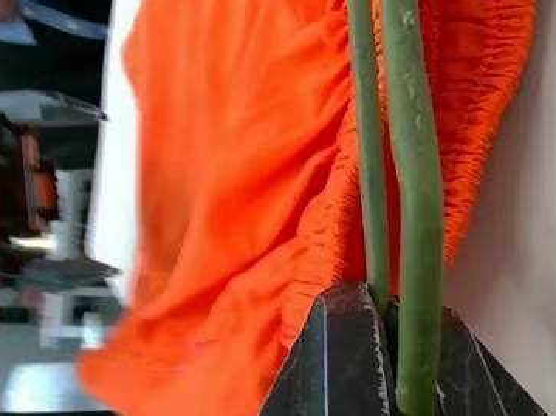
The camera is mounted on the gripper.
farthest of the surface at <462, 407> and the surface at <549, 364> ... The surface at <549, 364>
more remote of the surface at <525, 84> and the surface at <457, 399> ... The surface at <525, 84>
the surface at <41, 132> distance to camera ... 12 in
